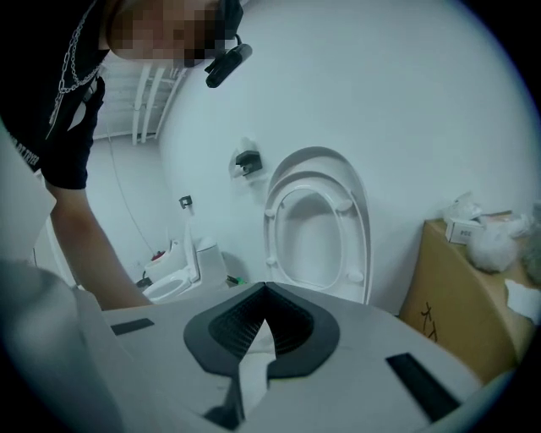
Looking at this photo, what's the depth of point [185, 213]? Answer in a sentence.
The camera is separated from point [185, 213] by 156.6 cm.
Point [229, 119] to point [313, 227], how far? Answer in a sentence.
Measured in 3D, the distance from point [229, 119] to point [313, 227] is 85.4 cm.
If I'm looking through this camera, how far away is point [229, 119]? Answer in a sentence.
Measured from the camera, point [229, 119] is 70.5 cm away.
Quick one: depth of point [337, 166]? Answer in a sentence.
The depth of point [337, 166] is 33.6 cm.
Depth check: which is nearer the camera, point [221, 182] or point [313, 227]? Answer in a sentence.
Between point [221, 182] and point [313, 227], the one closer to the camera is point [313, 227].
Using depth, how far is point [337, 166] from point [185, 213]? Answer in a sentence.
Between point [337, 166] and point [185, 213], the distance is 182.9 cm.
